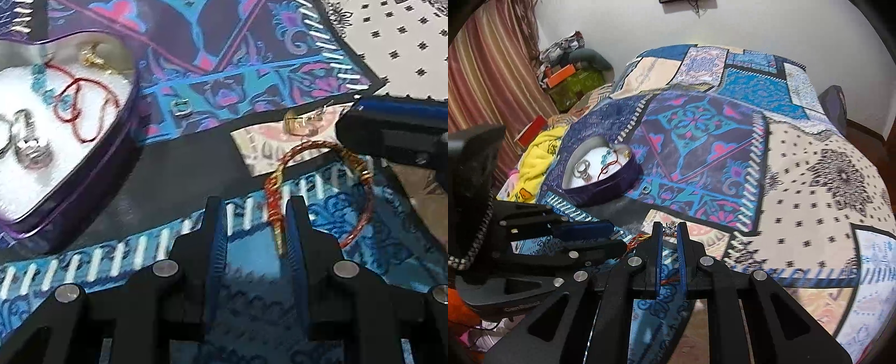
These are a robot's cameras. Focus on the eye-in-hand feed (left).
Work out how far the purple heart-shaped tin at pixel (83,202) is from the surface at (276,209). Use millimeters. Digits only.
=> 83
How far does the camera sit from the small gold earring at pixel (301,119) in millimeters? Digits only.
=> 175
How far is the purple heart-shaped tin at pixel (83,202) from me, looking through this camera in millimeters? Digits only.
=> 121
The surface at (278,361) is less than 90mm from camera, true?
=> no
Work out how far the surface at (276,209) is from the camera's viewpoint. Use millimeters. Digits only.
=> 147
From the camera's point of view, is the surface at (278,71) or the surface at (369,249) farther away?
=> surface at (278,71)
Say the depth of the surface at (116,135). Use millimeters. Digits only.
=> 125
